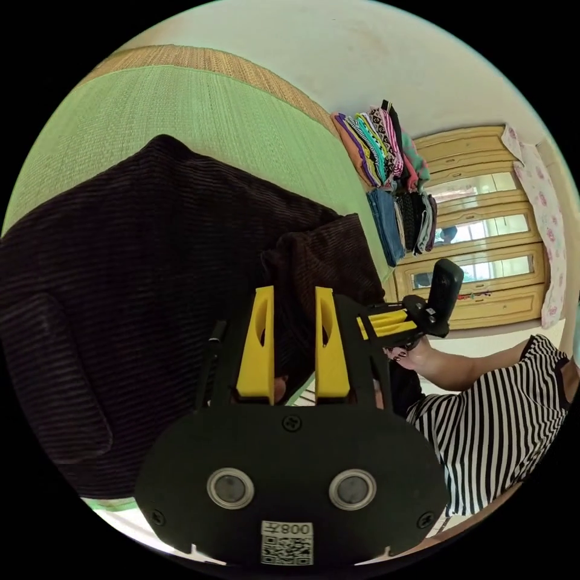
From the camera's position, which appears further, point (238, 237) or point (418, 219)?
point (418, 219)

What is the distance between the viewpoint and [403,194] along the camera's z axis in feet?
3.988

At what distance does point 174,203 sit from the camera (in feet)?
0.553

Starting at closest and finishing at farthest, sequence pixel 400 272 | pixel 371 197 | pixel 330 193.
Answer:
1. pixel 330 193
2. pixel 371 197
3. pixel 400 272

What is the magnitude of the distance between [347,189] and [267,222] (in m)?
0.617

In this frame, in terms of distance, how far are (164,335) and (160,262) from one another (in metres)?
0.086

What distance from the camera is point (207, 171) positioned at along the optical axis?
19.7cm

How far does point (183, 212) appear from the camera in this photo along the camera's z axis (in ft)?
0.592

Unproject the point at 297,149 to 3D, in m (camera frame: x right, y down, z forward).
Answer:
(0.014, -0.485, 0.438)

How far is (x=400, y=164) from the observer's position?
748mm

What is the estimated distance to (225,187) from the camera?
0.221 meters

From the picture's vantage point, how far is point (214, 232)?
21.6cm

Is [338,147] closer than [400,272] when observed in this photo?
Yes

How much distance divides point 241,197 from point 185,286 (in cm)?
16.8

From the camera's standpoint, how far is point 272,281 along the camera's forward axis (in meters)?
0.265

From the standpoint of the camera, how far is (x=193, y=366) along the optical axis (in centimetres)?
18.1

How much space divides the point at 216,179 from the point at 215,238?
0.325 feet

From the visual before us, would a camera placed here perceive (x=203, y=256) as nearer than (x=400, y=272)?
Yes

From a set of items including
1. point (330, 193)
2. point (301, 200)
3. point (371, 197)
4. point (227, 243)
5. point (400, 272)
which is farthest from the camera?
point (400, 272)

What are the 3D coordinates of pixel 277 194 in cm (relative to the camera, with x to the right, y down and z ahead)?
(-3.2, -20.9, 31.3)

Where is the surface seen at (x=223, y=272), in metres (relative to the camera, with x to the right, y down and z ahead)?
(-0.097, -0.034, 0.226)

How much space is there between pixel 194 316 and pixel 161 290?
0.052 meters

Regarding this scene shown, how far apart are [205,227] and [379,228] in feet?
3.392
